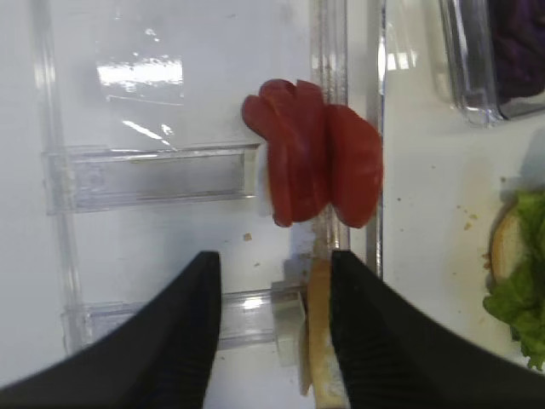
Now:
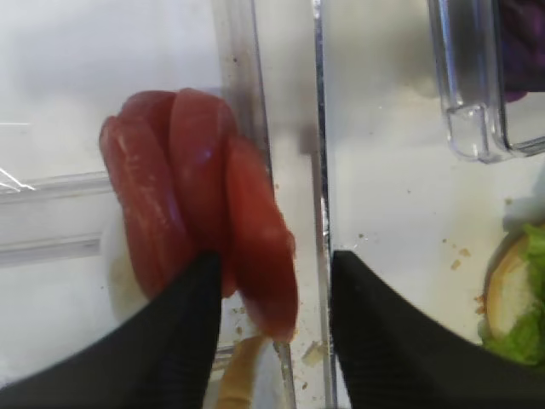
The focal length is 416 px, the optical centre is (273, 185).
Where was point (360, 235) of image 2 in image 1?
[398, 199]
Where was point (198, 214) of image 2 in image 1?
[317, 140]
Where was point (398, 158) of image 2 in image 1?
[426, 143]
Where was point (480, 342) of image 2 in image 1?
[487, 295]
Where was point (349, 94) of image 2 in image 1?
[394, 96]
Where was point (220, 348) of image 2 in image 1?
[291, 285]
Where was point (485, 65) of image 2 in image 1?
[484, 66]
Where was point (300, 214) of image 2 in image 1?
hidden
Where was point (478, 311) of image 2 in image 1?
[485, 266]
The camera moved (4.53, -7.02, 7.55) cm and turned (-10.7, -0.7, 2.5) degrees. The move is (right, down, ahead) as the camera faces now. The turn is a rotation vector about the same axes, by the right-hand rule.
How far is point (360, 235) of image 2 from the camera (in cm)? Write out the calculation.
Match in image 1: (398, 199)
Lens distortion: small
Corrected for the turn = (398, 199) rotated by (10.7, 0.7, -2.5) degrees = (404, 115)
Disparity in y = 115 - 235 = -120 px
Pixels from centre = 115 - 185 = -70 px
Depth = (focal length * move down - pixels from centre * move ahead) / disparity = (416 * (-7.02) - (-70) * 7.55) / (-120) = (-2920.32 - (-528.5)) / (-120) = -2391.82 / (-120) = 19.9 cm
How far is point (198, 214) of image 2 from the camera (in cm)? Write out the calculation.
Match in image 1: (317, 140)
Lens distortion: small
Corrected for the turn = (317, 140) rotated by (10.7, 0.7, -2.5) degrees = (320, 57)
Disparity in y = 57 - 214 = -157 px
Pixels from centre = 57 - 185 = -128 px
Depth = (focal length * move down - pixels from centre * move ahead) / disparity = (416 * (-7.02) - (-128) * 7.55) / (-157) = (-2920.32 - (-966.4)) / (-157) = -1953.92 / (-157) = 12.4 cm
